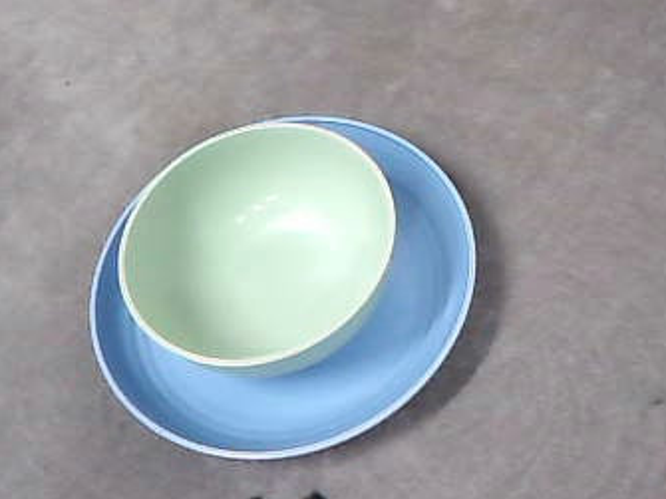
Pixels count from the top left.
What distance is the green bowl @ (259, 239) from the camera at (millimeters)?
~482 millimeters
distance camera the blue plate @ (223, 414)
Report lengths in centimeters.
~44.4 centimeters
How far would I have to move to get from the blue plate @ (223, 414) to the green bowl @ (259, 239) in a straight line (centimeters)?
~9.9 centimeters
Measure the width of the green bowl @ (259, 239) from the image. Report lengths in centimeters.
~13.3 centimeters
